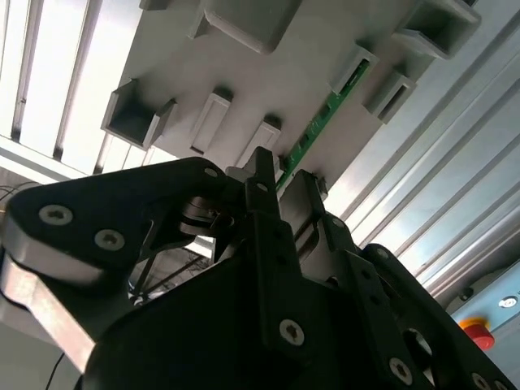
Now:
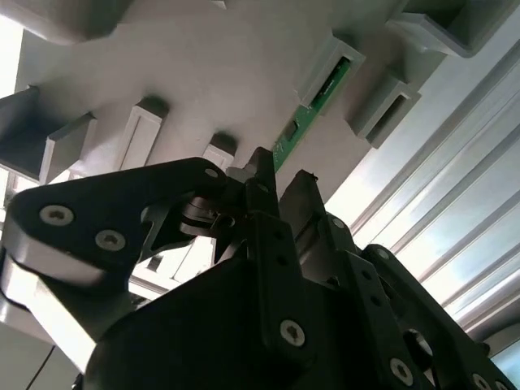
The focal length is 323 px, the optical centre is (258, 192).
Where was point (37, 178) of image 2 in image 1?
[141, 144]
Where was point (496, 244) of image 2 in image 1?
[476, 204]
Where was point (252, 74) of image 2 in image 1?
[296, 71]
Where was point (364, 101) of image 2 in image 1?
[376, 91]
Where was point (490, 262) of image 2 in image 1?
[472, 219]
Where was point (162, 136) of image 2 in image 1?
[225, 117]
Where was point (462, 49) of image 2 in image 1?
[444, 53]
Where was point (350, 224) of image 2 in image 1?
[363, 188]
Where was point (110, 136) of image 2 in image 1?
[186, 117]
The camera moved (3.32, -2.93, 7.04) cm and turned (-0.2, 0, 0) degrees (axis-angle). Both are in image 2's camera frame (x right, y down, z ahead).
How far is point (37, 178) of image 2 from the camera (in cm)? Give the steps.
In image 1: (141, 144)
Lens distortion: small
With the camera's turn undone = (141, 144) rotated by (0.2, 0, 0) degrees = (141, 143)
Disparity in x = 141 − 37 = 104 px
Pixels from centre = 141 − 258 = -117 px
Depth = (focal length × move right − pixels from centre × move ahead) ÷ disparity = (323 × 3.32 − (-117) × 7.04) ÷ 104 = (1072.36 − (-823.68)) ÷ 104 = 1896.04 ÷ 104 = 18.2 cm
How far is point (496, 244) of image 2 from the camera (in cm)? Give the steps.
In image 1: (476, 204)
Lens distortion: small
With the camera's turn undone = (476, 204) rotated by (0.2, 0, 0) degrees = (476, 203)
Disparity in y = 203 − 244 = -41 px
Pixels from centre = 203 − 192 = 11 px
Depth = (focal length × move down − pixels from centre × move ahead) ÷ disparity = (323 × (-2.93) − 11 × 7.04) ÷ (-41) = (-946.39 − 77.44) ÷ (-41) = -1023.83 ÷ (-41) = 25.0 cm
